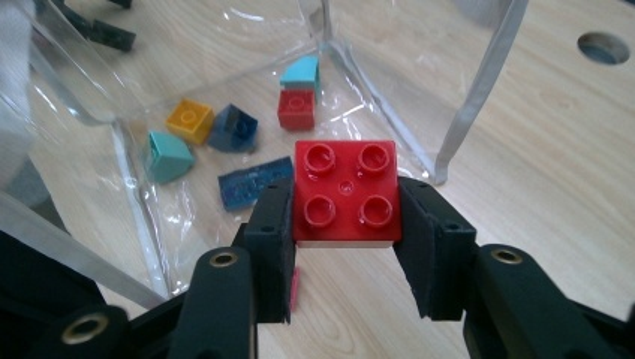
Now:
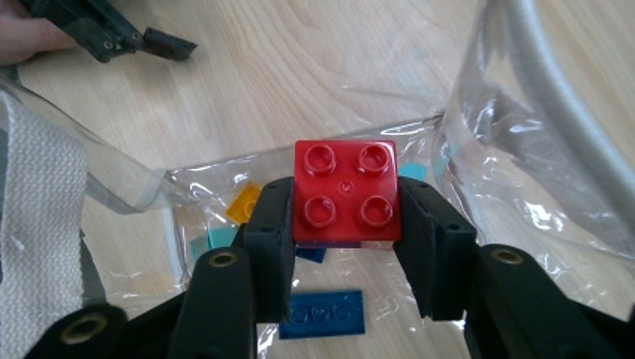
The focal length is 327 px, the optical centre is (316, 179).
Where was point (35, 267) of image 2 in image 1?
out of view
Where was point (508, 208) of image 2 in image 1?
[399, 85]
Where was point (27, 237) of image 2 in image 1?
out of view
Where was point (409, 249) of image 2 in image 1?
on the gripper
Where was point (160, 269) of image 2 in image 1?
[115, 192]
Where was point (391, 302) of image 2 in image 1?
hidden
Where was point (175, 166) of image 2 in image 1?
[125, 117]
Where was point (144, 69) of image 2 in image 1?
[97, 64]
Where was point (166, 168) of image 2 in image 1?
[117, 120]
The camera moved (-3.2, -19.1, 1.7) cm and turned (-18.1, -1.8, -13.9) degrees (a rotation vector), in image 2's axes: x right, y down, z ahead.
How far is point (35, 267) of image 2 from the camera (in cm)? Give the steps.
Match in image 1: out of view, so can't triangulate
Estimated depth ≈ 12.9 cm
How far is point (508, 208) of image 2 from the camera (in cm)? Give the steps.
Match in image 1: (399, 85)
Lens distortion: small
Without the rotation = (399, 85) rotated by (18.1, 1.8, 13.9) degrees = (461, -13)
Parallax in y = -13 - 208 = -221 px
Pixels from centre = -13 - 179 = -192 px
Depth = (focal length × move down - pixels from centre × move ahead) / parallax = (327 × (-19.1) - (-192) × 1.7) / (-221) = (-6245.7 - (-326.4)) / (-221) = -5919.3 / (-221) = 26.8 cm
